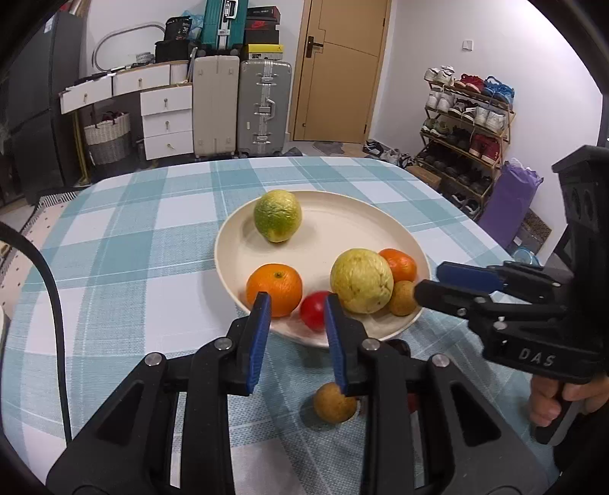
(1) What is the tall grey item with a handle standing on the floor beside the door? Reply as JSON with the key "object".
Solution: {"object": "suitcase"}
(2) How far off is pixel column 412, row 318 from whoever took this picture? Reply in plain English.
Solution: Roughly 16cm.
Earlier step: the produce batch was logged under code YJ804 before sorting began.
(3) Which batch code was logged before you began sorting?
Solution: Batch code YJ804
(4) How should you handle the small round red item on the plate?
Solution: Grip it gently and lift it slowly, since squeezing too hard could bruise or crush it.
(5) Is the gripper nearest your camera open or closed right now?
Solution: Your gripper is open, with a gap between its two fingers.
